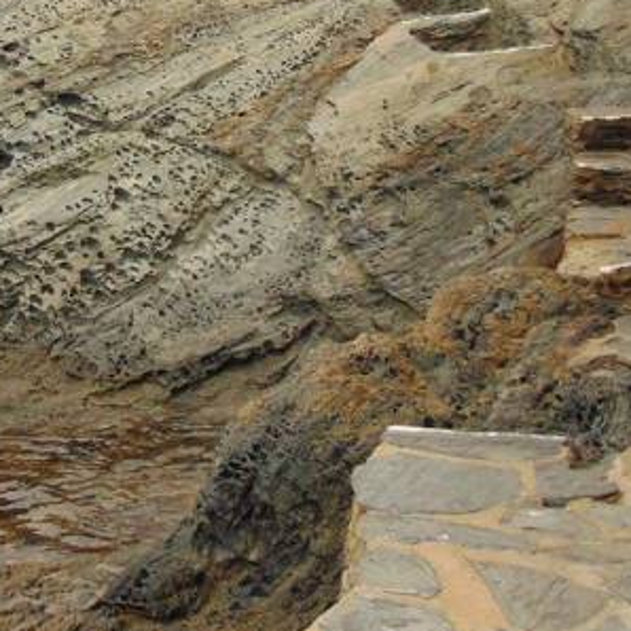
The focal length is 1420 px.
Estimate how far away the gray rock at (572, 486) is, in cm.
518.9
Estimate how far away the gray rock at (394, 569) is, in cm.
462.1
